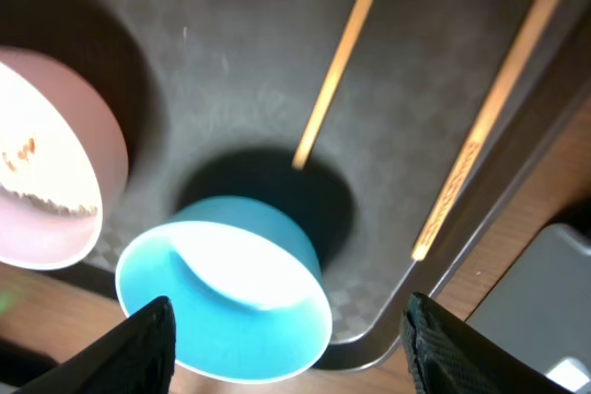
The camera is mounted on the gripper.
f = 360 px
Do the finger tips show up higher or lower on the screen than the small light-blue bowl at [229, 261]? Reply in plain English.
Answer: In the photo, the finger tips appear lower than the small light-blue bowl at [229, 261].
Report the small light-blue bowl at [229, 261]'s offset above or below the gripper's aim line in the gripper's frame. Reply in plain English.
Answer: The TCP, moving up or down in the tool frame to center on the small light-blue bowl at [229, 261], needs to go 6.2 centimeters down.
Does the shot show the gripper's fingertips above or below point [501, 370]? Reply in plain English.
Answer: In the shot, the gripper's fingertips are above point [501, 370].
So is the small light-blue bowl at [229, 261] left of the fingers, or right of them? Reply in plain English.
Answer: Aligning the TCP with the small light-blue bowl at [229, 261] requires a shift to the left.
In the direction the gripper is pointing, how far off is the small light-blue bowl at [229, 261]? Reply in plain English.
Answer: Measured along the approach axis, the fingertips are short of the small light-blue bowl at [229, 261] by 11.8 centimeters.
